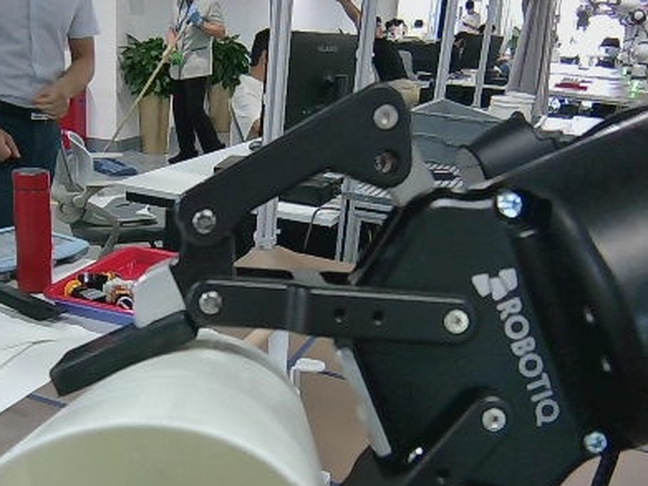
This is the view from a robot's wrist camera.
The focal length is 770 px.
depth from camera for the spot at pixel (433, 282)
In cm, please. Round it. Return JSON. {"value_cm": 18}
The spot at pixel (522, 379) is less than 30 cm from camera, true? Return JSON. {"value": true}
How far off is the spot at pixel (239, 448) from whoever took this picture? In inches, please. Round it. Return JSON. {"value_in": 6}
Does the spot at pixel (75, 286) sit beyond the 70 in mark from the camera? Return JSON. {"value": false}
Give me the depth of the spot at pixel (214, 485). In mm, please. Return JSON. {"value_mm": 188}
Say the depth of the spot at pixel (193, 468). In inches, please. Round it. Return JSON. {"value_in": 7}
